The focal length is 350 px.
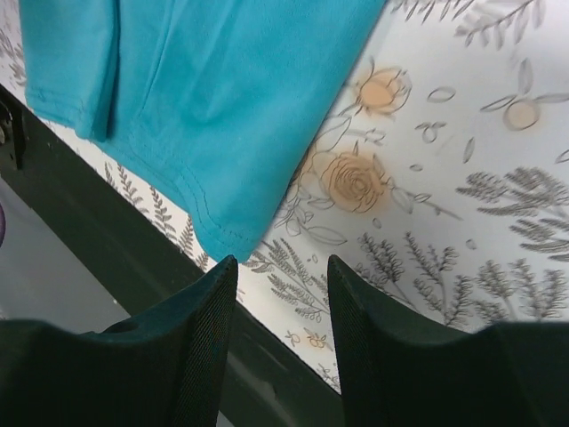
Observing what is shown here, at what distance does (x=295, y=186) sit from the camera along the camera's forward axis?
169 mm

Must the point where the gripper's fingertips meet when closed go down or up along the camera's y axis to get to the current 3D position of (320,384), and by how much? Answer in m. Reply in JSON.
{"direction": "down", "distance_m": 0.081}

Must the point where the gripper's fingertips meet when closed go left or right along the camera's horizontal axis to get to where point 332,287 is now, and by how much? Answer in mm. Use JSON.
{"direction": "right", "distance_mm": 19}

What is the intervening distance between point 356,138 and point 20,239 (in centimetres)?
46.5

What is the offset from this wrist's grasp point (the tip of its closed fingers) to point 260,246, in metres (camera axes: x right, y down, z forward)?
(-0.012, -0.003, 0.048)

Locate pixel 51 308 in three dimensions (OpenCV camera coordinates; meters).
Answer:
(-0.309, 0.120, 0.457)

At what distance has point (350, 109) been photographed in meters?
0.141

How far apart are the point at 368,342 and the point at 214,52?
14.3cm

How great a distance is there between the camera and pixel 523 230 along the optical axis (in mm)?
121

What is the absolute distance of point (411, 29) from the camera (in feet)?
0.390

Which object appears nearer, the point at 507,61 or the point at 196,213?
the point at 507,61

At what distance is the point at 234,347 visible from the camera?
246 millimetres

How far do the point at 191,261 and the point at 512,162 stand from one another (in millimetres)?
193

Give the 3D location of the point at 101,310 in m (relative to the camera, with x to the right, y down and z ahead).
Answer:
(-0.190, 0.097, 0.361)

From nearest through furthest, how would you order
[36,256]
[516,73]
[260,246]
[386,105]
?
[516,73], [386,105], [260,246], [36,256]

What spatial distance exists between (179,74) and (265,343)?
6.55 inches

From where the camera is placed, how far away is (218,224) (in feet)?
0.605

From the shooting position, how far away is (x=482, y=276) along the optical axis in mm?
134

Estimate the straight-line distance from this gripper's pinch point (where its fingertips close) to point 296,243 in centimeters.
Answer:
3.3

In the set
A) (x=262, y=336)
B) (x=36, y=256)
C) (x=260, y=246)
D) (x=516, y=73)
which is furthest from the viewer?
(x=36, y=256)

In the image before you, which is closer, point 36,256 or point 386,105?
point 386,105

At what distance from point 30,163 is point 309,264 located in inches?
12.30

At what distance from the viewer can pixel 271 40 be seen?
0.468 ft

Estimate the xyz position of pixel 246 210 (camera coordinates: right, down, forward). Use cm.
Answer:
(-1.9, -0.4, 17.5)

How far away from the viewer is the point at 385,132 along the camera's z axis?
0.446ft

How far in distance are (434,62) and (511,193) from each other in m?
0.052

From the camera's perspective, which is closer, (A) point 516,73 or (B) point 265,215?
(A) point 516,73
